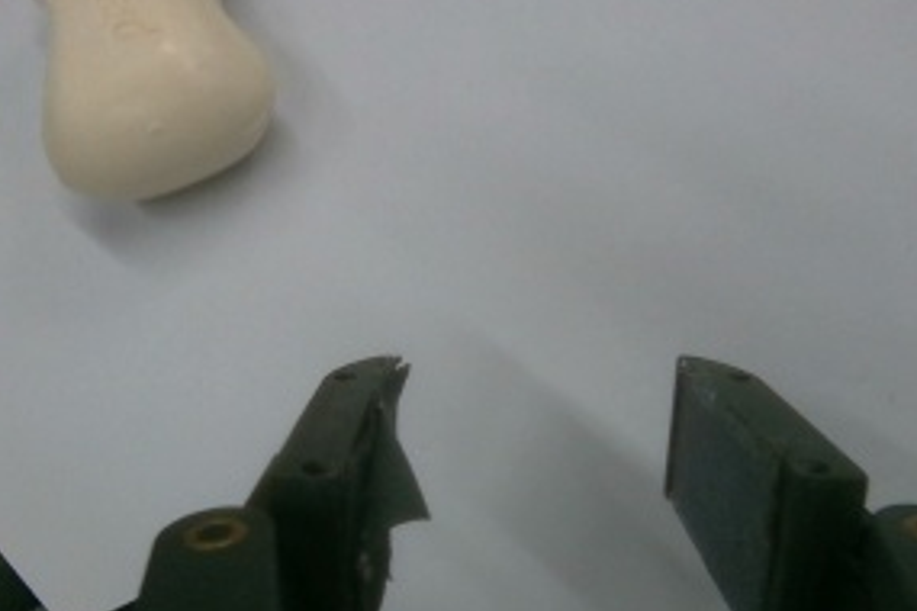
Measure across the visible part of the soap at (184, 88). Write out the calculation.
Physical size ≈ 4.6 cm
Opposite edges: (46, 88), (271, 88)
Apparent size = 271 - 46 = 225 px
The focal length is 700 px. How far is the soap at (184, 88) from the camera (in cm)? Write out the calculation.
Distance from the camera = focal length * physical size / apparent size = 700 * 4.6 / 225 = 14.3 cm
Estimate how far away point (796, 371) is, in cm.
13.6
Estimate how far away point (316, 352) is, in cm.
14.8
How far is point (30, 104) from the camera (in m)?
0.185
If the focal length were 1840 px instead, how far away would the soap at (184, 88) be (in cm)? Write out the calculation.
Distance from the camera = focal length * physical size / apparent size = 1840 * 4.6 / 225 = 37.6 cm
